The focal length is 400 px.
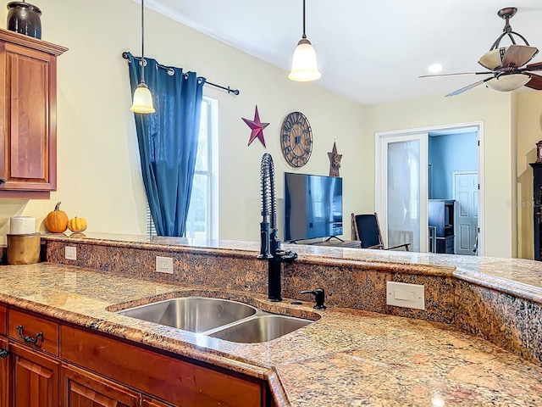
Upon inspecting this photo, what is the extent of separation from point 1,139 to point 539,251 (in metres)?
5.38

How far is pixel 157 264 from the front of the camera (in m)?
1.97

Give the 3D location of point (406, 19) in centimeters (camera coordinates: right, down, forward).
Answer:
(114, -154, 338)

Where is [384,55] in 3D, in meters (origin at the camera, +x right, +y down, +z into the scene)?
(1.18, -1.54, 4.20)

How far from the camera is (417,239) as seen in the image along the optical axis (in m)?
5.99

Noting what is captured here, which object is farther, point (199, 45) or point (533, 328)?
point (199, 45)

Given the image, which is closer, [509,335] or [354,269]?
[509,335]

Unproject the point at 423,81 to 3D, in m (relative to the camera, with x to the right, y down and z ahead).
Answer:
(1.91, -1.53, 5.08)

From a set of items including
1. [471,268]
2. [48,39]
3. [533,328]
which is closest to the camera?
[533,328]

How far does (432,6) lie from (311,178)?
215 cm

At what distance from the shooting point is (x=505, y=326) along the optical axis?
102 centimetres

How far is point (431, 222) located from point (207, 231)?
16.4 ft

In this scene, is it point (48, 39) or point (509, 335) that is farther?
point (48, 39)

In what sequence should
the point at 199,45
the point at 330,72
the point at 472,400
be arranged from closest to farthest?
the point at 472,400 < the point at 199,45 < the point at 330,72

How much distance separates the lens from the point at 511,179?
16.8 feet

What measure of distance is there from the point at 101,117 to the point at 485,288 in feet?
8.64

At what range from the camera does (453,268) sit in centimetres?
127

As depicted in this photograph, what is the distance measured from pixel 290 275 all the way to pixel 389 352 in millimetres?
593

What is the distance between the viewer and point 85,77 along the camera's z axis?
9.02ft

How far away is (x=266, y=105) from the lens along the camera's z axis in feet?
14.3

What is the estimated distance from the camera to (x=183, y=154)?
3326 millimetres

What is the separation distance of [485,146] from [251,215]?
3337 mm

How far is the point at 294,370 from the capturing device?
90 centimetres
